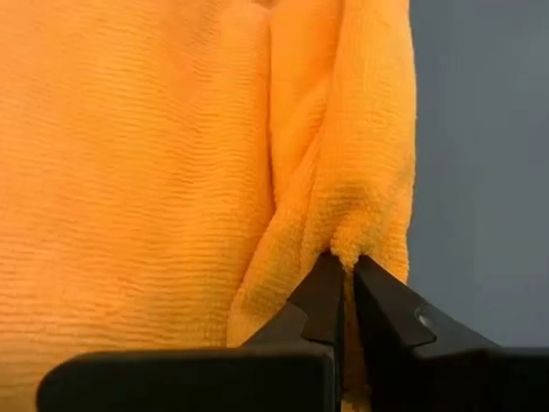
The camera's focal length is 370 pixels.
<question>Where in the image do you see the cloth, and how far from the camera (in cm)?</question>
<answer>345,235, 9.9 centimetres</answer>
<question>At what distance from the camera does the spot at 460,286 appear? Give it in cm. Answer in a sentence.</question>
<answer>Measured from the camera, the spot at 460,286 is 17.2 centimetres away.</answer>
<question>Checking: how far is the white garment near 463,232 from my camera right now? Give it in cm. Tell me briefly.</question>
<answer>No white garment in view, so I can't say.</answer>
